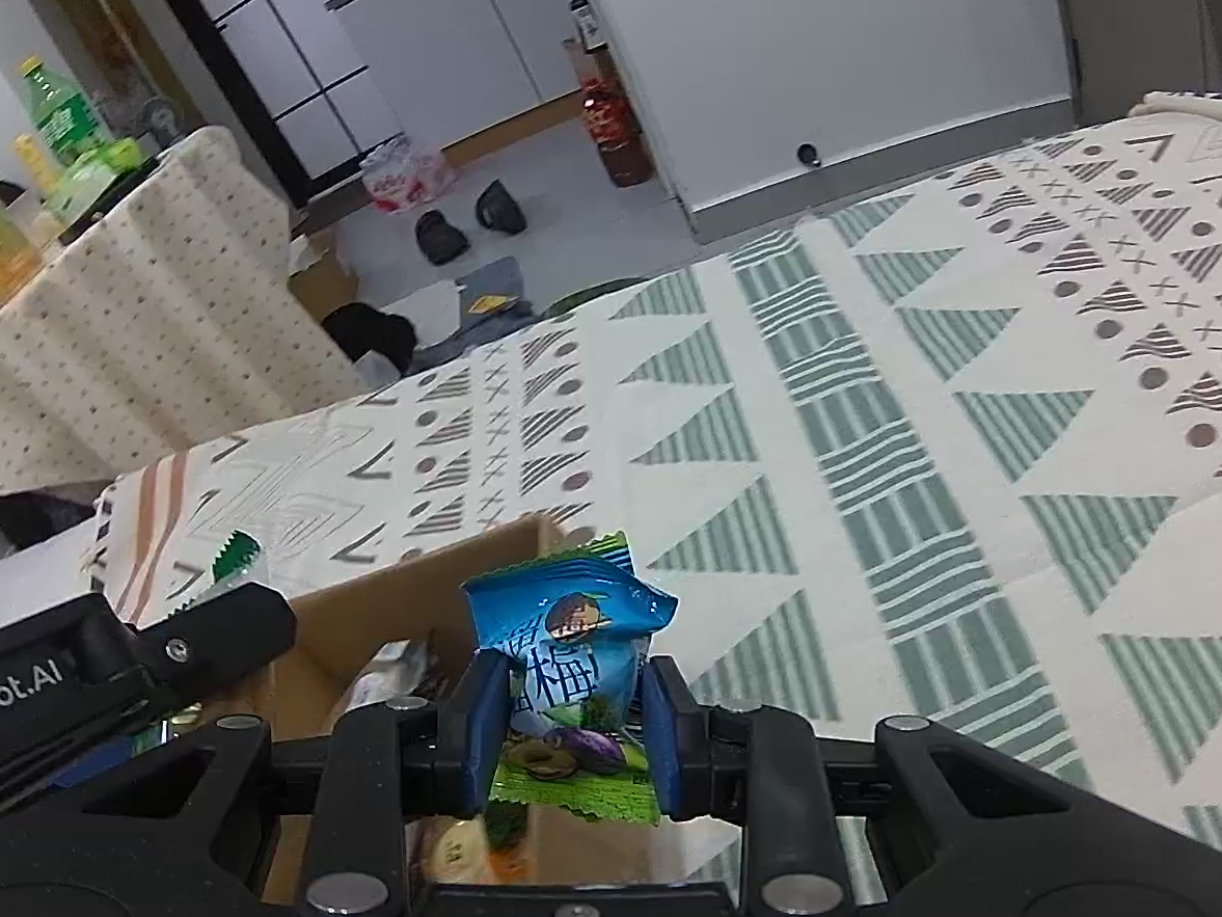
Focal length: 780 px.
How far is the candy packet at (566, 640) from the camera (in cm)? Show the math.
Actual size ~ 4.8 cm
Edge pixels: (552, 803), (574, 550)
Size in pixels = sqrt((574 - 552)**2 + (803 - 550)**2) = 254 px
Depth = focal length * actual size / size in pixels = 780 * 4.8 / 254 = 14.7 cm
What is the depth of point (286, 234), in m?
0.955
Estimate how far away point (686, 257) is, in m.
1.548
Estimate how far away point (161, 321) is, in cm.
77.4
